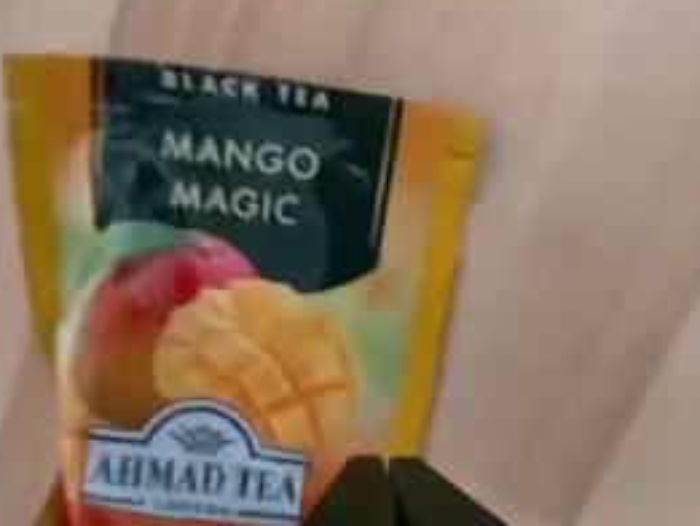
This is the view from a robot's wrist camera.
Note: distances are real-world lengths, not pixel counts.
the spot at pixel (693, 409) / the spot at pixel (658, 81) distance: 4.4 cm
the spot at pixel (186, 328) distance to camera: 12.5 cm
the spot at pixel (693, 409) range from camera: 12.0 cm
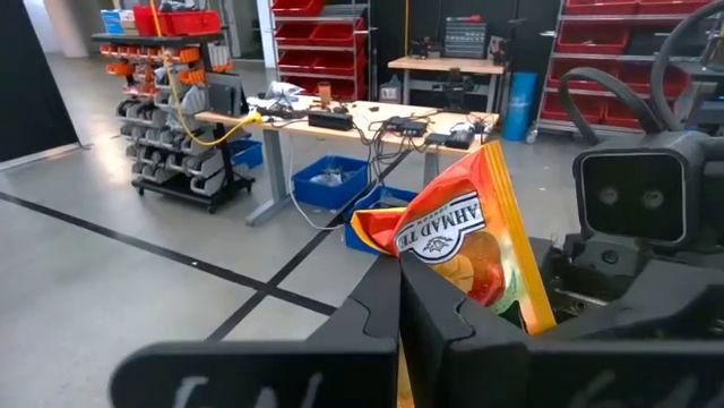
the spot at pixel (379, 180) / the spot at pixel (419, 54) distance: 210.4 cm
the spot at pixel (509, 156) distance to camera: 373.5 cm
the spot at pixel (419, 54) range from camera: 433.4 cm
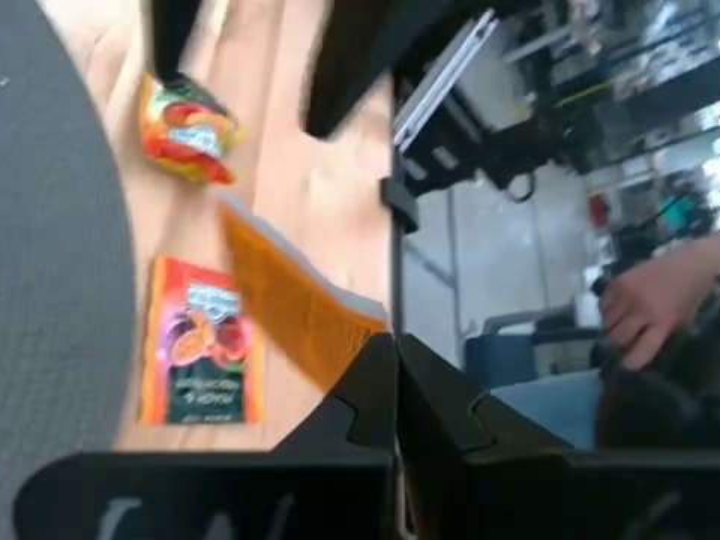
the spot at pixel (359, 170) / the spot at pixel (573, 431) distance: 44.9 cm
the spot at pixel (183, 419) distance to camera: 21.6 cm
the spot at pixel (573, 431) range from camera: 61.6 cm
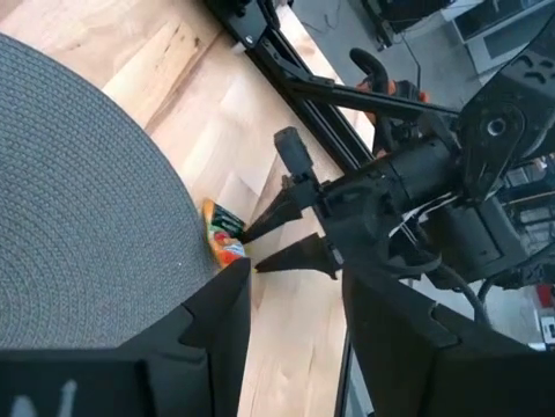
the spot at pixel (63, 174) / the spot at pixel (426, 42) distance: 509.1 cm
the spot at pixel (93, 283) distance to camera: 25.1 cm
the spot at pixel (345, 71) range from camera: 290.5 cm
